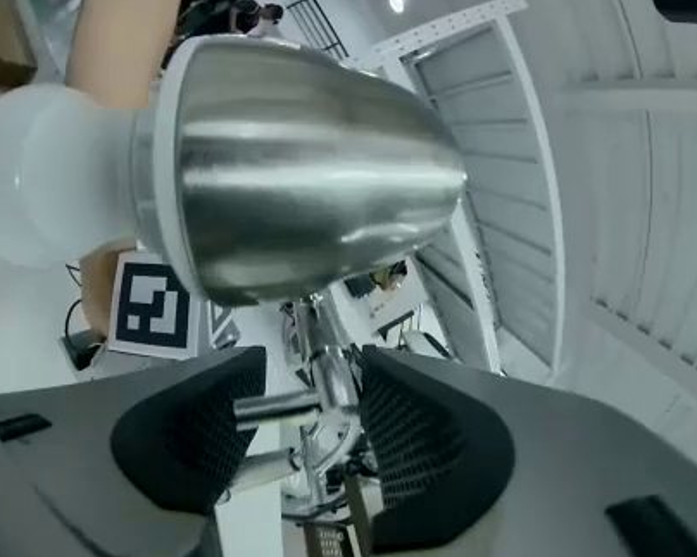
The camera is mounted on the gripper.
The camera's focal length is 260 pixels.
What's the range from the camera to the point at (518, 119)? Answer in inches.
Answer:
28.2
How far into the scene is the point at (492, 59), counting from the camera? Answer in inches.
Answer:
24.3
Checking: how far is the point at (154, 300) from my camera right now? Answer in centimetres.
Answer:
13.8
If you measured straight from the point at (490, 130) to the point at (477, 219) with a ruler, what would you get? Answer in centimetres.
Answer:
62.5
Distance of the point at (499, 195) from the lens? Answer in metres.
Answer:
1.098
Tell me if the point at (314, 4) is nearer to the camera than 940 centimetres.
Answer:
Yes.
